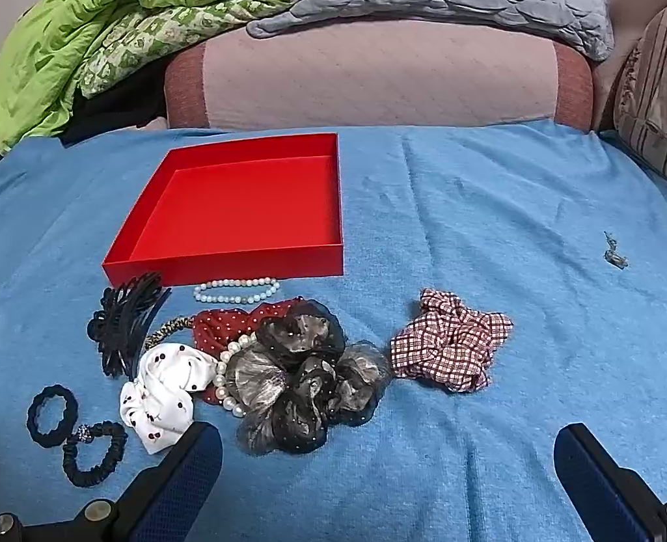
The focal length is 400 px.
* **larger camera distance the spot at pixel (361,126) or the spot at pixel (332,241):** the spot at pixel (361,126)
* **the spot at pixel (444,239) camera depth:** 0.392m
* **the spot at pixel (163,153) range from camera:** 0.593m
